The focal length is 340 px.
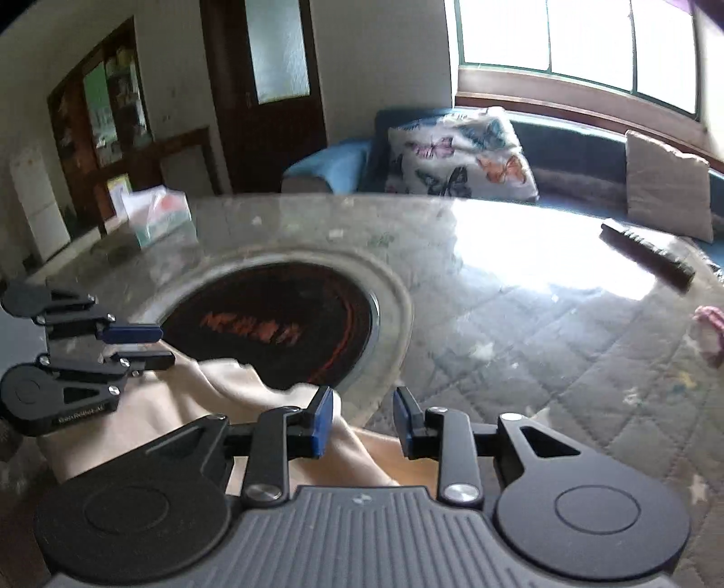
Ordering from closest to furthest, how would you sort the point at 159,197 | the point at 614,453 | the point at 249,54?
the point at 614,453
the point at 159,197
the point at 249,54

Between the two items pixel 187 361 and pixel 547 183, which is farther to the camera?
pixel 547 183

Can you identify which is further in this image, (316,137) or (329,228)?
(316,137)

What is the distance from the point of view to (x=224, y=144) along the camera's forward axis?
2100mm

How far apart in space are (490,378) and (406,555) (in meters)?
0.203

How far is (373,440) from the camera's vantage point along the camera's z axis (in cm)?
16.4

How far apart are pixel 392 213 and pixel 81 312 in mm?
402

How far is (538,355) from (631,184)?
169.0cm

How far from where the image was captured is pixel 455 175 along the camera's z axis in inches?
50.53

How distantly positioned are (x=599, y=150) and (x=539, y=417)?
1760 millimetres

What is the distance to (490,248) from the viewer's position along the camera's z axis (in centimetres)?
36.9

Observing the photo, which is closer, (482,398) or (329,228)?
(482,398)

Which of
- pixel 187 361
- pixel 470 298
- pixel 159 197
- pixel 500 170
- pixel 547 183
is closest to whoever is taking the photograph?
pixel 187 361

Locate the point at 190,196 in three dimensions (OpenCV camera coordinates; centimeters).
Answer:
(-142.1, -98.3, 242.6)

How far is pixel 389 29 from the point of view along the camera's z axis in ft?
4.417

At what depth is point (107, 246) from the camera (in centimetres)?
53.8

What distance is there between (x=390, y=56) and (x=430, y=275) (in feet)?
5.840

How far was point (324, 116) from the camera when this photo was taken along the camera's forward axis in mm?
1788

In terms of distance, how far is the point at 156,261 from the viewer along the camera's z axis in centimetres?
44.1

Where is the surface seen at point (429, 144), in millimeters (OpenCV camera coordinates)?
(299, -751, 1338)

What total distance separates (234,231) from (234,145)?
216.8 centimetres

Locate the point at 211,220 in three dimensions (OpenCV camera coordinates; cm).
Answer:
(-26.2, -16.4, 53.4)

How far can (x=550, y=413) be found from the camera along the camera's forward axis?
0.192m
